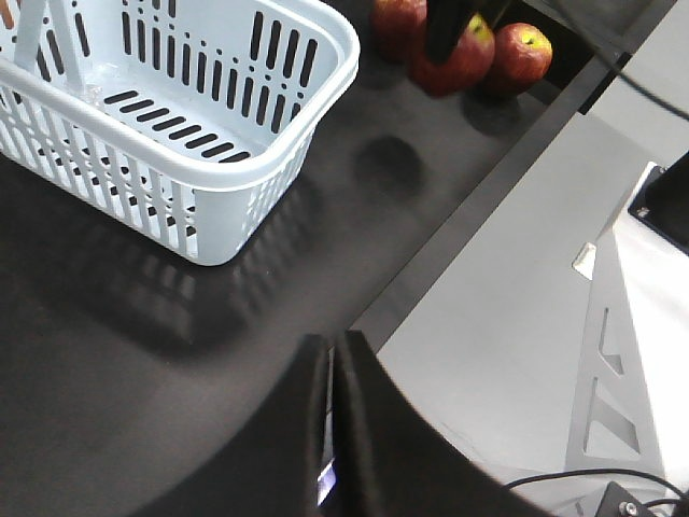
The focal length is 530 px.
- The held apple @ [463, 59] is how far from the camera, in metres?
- 0.489 m
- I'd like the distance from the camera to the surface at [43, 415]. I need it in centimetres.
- 35.6 cm
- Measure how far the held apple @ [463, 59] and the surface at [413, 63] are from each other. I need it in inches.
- 1.9 in
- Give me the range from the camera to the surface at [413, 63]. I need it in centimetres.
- 51.6 cm
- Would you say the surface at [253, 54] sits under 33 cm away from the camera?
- No
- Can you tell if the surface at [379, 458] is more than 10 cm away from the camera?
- No
